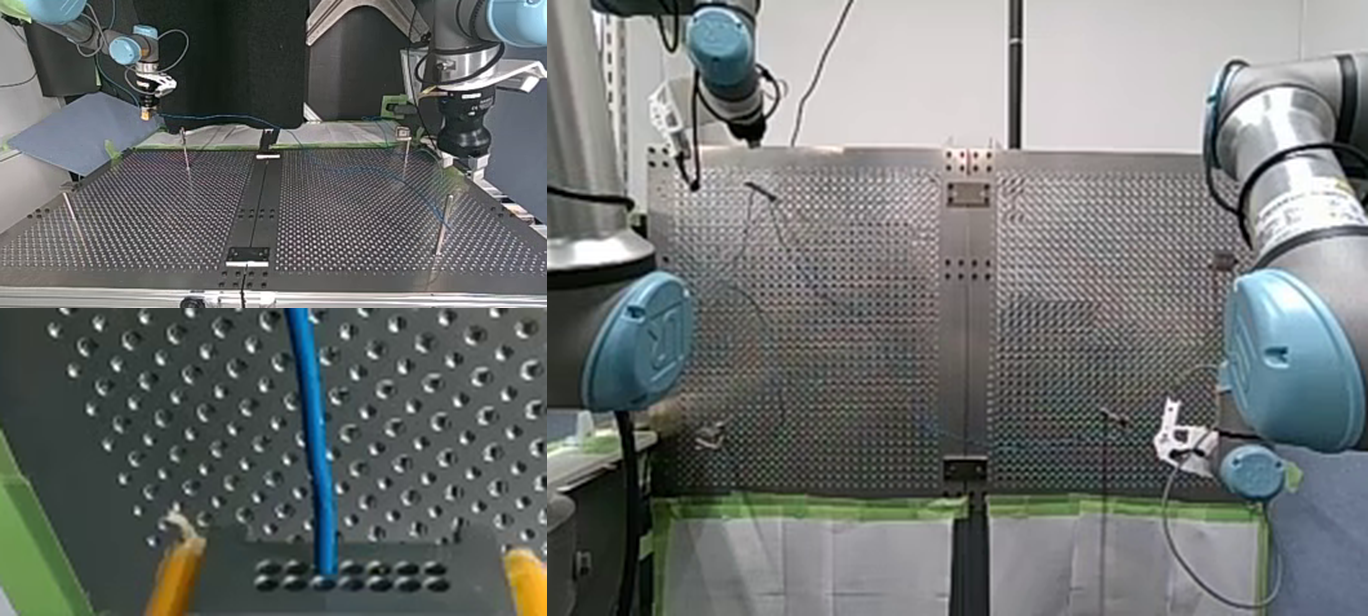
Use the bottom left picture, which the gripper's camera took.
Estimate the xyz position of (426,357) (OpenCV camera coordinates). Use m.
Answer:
(0.060, -0.041, 0.350)

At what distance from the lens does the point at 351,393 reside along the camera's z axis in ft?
1.21

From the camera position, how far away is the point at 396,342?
348 millimetres

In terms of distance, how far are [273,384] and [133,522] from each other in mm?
107

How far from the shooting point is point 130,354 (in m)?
0.37

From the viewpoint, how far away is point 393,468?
1.290ft

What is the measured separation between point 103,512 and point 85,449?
37mm

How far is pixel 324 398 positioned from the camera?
372mm

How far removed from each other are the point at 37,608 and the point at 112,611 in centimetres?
3.7

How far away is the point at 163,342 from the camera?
367 millimetres

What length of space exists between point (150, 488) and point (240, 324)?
106 mm

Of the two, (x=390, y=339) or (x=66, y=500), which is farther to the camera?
(x=66, y=500)

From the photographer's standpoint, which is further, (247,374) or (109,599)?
(109,599)

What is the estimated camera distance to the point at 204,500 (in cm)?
42.1

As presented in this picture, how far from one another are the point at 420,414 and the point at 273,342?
0.07 meters

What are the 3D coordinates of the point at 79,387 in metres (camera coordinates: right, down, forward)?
(-0.081, -0.031, 0.385)

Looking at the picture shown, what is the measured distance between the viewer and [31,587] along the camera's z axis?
1.527ft

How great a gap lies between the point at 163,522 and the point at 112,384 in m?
0.08

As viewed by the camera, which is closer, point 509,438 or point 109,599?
point 509,438

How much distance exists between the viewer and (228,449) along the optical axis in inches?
15.80

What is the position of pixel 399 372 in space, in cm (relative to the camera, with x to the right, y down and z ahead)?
(5.0, -3.6, 35.8)
